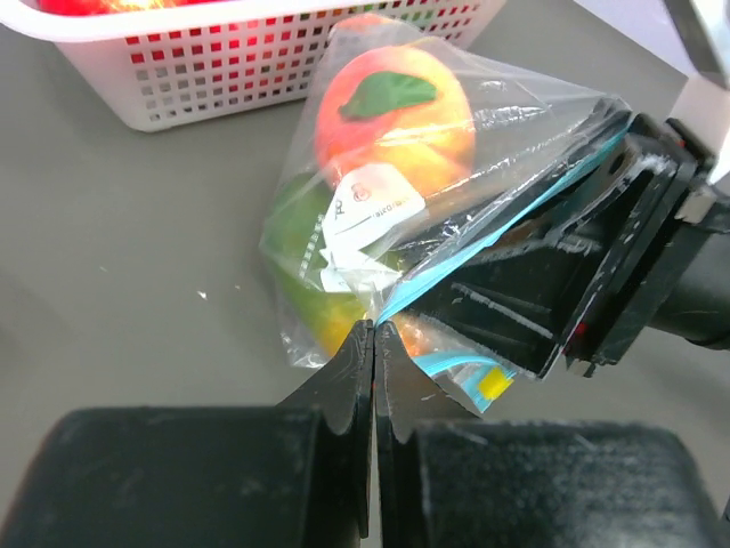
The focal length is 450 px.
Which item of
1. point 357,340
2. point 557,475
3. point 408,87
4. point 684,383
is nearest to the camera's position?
point 557,475

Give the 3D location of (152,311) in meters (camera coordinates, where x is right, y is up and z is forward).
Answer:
(-0.124, -0.021, 0.251)

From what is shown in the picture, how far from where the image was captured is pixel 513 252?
16.9 cm

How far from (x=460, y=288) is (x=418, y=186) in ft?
0.158

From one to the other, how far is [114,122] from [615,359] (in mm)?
334

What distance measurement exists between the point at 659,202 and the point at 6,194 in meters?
0.339

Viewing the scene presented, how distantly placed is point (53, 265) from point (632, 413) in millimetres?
360

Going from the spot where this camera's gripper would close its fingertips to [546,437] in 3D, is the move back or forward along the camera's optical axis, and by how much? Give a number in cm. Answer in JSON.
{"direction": "back", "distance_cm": 11.6}

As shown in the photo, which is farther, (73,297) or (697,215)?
(73,297)

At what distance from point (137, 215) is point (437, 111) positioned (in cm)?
19.6

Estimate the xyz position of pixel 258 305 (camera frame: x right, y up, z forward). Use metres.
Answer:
(-0.067, -0.018, 0.264)

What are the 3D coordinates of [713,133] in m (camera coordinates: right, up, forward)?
(0.112, 0.046, 0.143)

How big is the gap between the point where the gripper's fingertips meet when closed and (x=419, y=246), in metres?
0.049

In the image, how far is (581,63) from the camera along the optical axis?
445mm

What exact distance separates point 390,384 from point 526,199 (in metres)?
0.106

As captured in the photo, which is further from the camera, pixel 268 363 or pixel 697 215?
pixel 268 363

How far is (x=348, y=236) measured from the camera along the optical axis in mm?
195

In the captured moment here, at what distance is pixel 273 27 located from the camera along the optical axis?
0.254 metres

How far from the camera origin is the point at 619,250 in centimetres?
15.1

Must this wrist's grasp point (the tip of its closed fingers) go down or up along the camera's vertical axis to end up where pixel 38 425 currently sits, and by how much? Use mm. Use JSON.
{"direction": "down", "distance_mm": 55}

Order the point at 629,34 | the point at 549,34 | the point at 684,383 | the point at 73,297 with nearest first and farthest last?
the point at 73,297 < the point at 684,383 < the point at 549,34 < the point at 629,34

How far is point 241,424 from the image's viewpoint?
1.33 inches

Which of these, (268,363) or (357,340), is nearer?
(357,340)

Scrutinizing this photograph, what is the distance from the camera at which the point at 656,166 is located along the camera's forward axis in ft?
0.438

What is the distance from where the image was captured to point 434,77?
7.89 inches

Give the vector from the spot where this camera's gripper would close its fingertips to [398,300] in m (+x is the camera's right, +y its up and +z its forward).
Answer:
(0.008, 0.010, 0.003)

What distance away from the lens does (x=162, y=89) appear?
0.878 feet
